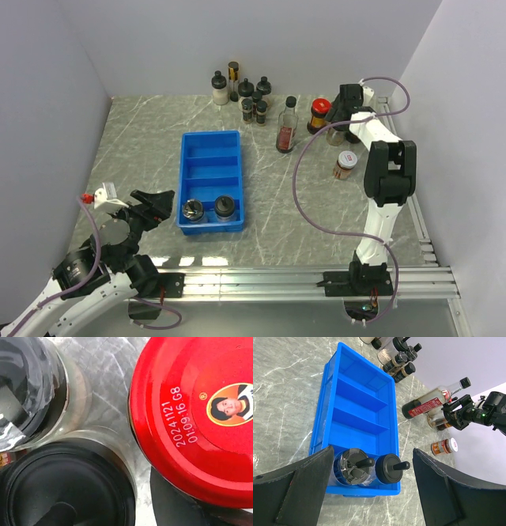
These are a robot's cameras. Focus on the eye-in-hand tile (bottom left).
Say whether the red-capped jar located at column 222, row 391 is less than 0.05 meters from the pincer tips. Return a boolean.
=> False
